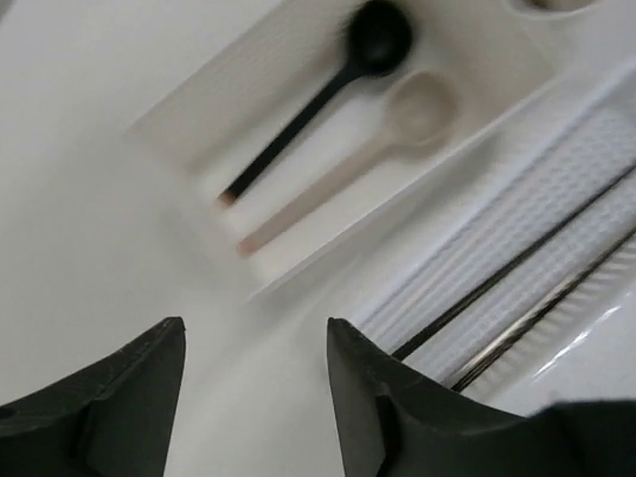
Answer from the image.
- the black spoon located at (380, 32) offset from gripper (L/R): 79 mm to the right.
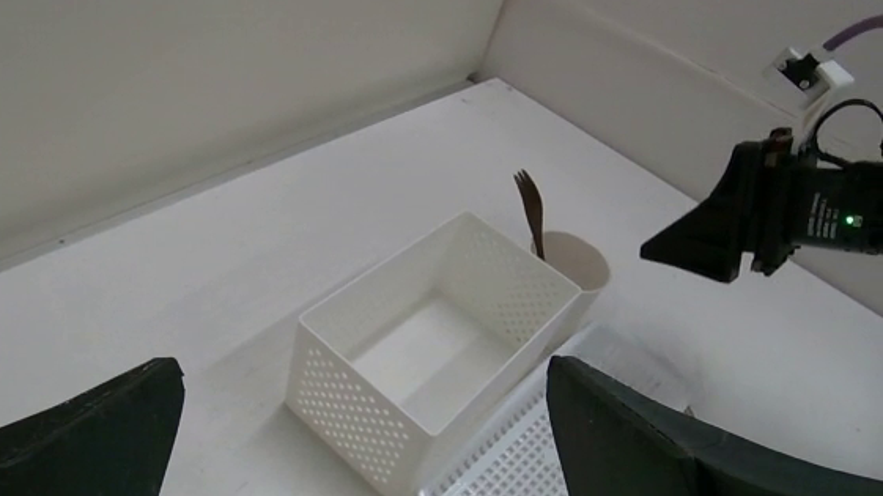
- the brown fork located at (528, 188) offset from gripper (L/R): 132 mm to the right.
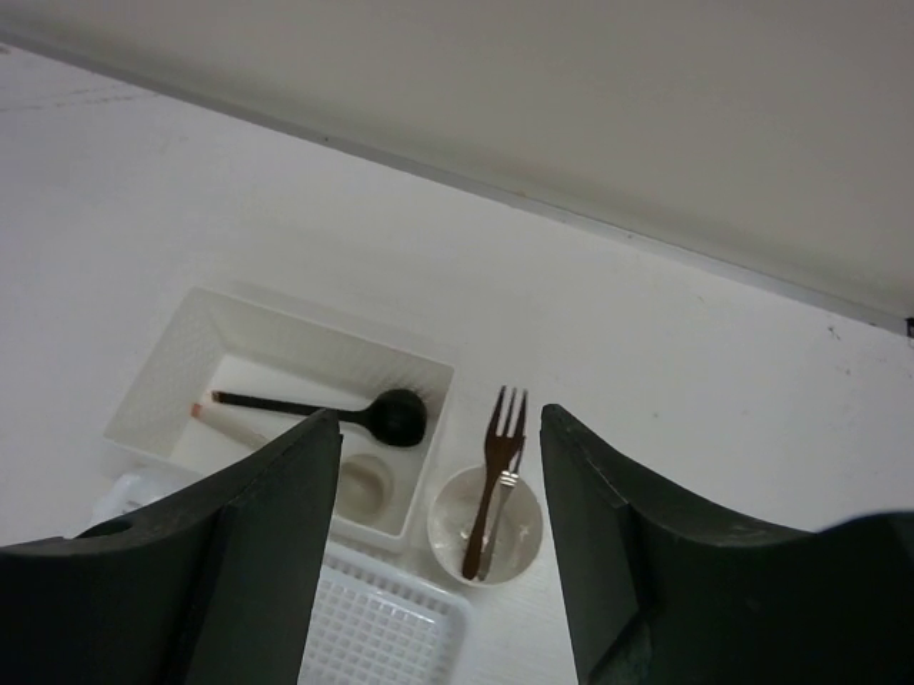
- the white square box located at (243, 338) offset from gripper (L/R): 168 mm to the left.
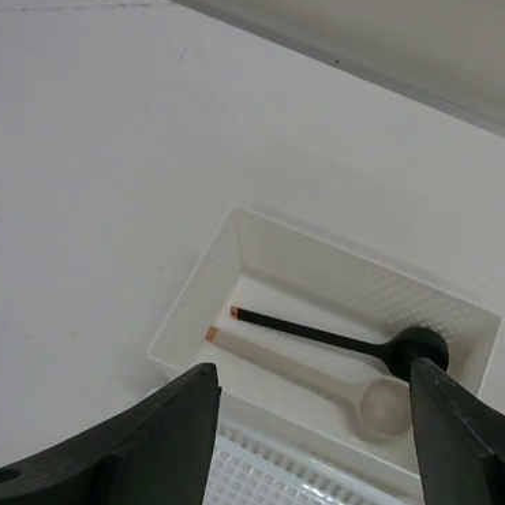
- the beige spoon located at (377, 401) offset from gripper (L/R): 40 mm to the right.
